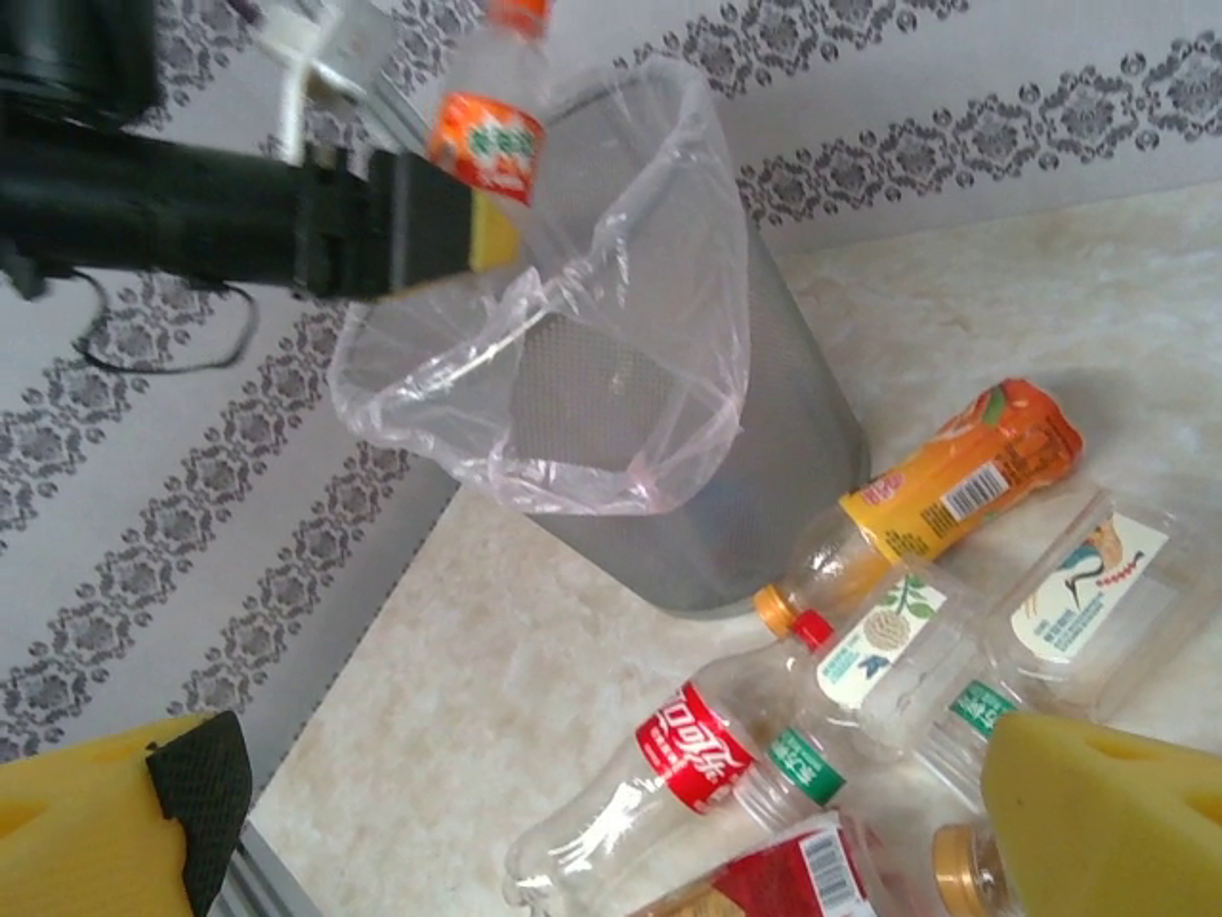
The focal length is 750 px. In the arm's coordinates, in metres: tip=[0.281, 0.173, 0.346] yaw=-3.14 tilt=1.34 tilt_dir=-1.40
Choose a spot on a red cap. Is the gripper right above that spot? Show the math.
Red cap: pixel (812, 629)
Spot straight below the gripper: below the image
Gap right in the image ≈ -0.062 m
Gap up in the image ≈ 0.208 m
Image right, in the arm's axes = (cos(yaw), sin(yaw)) = (cos(-3.14), sin(-3.14)) = (-1.000, -0.002)
Image up, in the arm's axes = (-sin(yaw), cos(yaw)) = (0.002, -1.000)
Move = gap right · image right + gap up · image up = -0.062 · (-1.000, -0.002) + 0.208 · (0.002, -1.000) = (0.062, -0.208) m
New position = tip + move = (0.281, 0.173) + (0.062, -0.208) = (0.343, -0.035) m
Length of the move = √(0.062² + (-0.208)²) = 0.217 m
Lined up (within 0.02 m)? 0.217 ≥ 0.02, so no
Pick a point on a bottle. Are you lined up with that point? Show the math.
Bottle: pixel (1012, 444)
Spot straight below the gripper: below the image
Gap right in the image ≈ 0.076 m
Gap up in the image ≈ 0.263 m
Image right, in the arm's axes = (cos(yaw), sin(yaw)) = (cos(-3.14), sin(-3.14)) = (-1.000, -0.002)
Image up, in the arm's axes = (-sin(yaw), cos(yaw)) = (0.002, -1.000)
Move = gap right · image right + gap up · image up = 0.076 · (-1.000, -0.002) + 0.263 · (0.002, -1.000) = (-0.075, -0.263) m
New position = tip + move = (0.281, 0.173) + (-0.075, -0.263) = (0.206, -0.090) m
Length of the move = √((-0.075)² + (-0.263)²) = 0.273 m
Lined up (within 0.02 m)? 0.273 ≥ 0.02, so no
